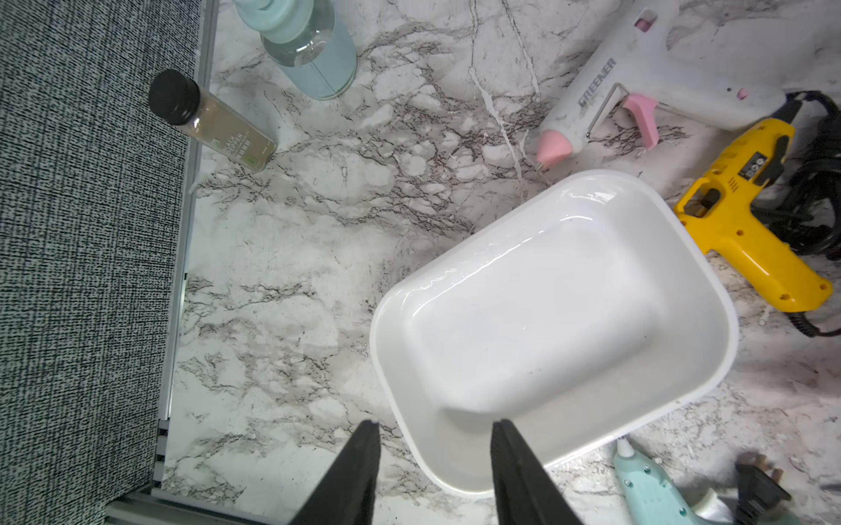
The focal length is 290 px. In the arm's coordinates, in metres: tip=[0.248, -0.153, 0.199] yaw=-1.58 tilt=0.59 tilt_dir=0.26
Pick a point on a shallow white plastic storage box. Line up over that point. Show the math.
Shallow white plastic storage box: pixel (567, 325)
Spot straight below the gripper: (464, 344)
Offset right in the image ≈ 0.092 m
Offset up in the image ≈ 0.019 m
Image right, in the arm's axes = (cos(yaw), sin(yaw)) = (cos(-1.58), sin(-1.58)) = (-0.009, -1.000)
Image up, in the arm's axes = (-sin(yaw), cos(yaw)) = (1.000, -0.009)
Move = offset right × image right + offset up × image up = 0.092 × (-0.009, -1.000) + 0.019 × (1.000, -0.009) = (0.018, -0.092) m
New position = tip + move = (0.248, -0.153) + (0.018, -0.092) = (0.266, -0.245) m
Length of the move = √(0.018² + (-0.092)²) = 0.094 m
Lined up to begin with (within 0.02 m)? 0.094 ≥ 0.02, so no
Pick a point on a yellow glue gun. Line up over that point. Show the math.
Yellow glue gun: pixel (719, 221)
Spot straight below the gripper: (464, 344)
Offset right in the image ≈ 0.195 m
Offset up in the image ≈ 0.095 m
Image right, in the arm's axes = (cos(yaw), sin(yaw)) = (cos(-1.58), sin(-1.58)) = (-0.009, -1.000)
Image up, in the arm's axes = (-sin(yaw), cos(yaw)) = (1.000, -0.009)
Move = offset right × image right + offset up × image up = 0.195 × (-0.009, -1.000) + 0.095 × (1.000, -0.009) = (0.093, -0.196) m
New position = tip + move = (0.248, -0.153) + (0.093, -0.196) = (0.341, -0.349) m
Length of the move = √(0.093² + (-0.196)²) = 0.217 m
Lined up to begin with (within 0.02 m)? 0.217 ≥ 0.02, so no
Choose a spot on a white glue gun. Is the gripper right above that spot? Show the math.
White glue gun: pixel (629, 70)
Spot straight below the gripper: (464, 344)
Offset right in the image ≈ 0.143 m
Offset up in the image ≈ 0.221 m
Image right, in the arm's axes = (cos(yaw), sin(yaw)) = (cos(-1.58), sin(-1.58)) = (-0.009, -1.000)
Image up, in the arm's axes = (-sin(yaw), cos(yaw)) = (1.000, -0.009)
Move = offset right × image right + offset up × image up = 0.143 × (-0.009, -1.000) + 0.221 × (1.000, -0.009) = (0.220, -0.145) m
New position = tip + move = (0.248, -0.153) + (0.220, -0.145) = (0.468, -0.298) m
Length of the move = √(0.220² + (-0.145)²) = 0.263 m
Lined up (within 0.02 m)? 0.263 ≥ 0.02, so no
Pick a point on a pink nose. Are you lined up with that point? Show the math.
Pink nose: pixel (556, 148)
Spot straight below the gripper: (464, 344)
Offset right in the image ≈ 0.082 m
Offset up in the image ≈ 0.159 m
Image right, in the arm's axes = (cos(yaw), sin(yaw)) = (cos(-1.58), sin(-1.58)) = (-0.009, -1.000)
Image up, in the arm's axes = (-sin(yaw), cos(yaw)) = (1.000, -0.009)
Move = offset right × image right + offset up × image up = 0.082 × (-0.009, -1.000) + 0.159 × (1.000, -0.009) = (0.158, -0.083) m
New position = tip + move = (0.248, -0.153) + (0.158, -0.083) = (0.406, -0.236) m
Length of the move = √(0.158² + (-0.083)²) = 0.178 m
Lined up (within 0.02 m)? 0.178 ≥ 0.02, so no
